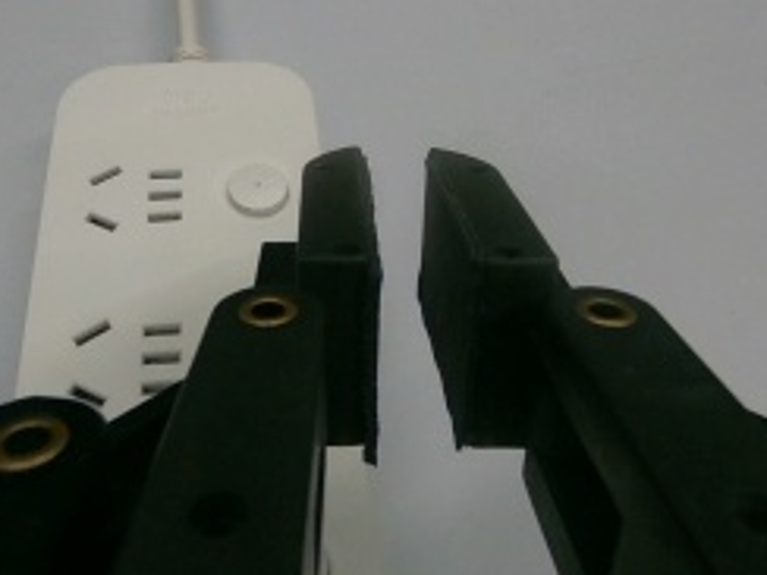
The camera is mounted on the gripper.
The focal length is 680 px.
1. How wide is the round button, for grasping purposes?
1.4 centimeters
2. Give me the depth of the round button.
16.3 centimeters
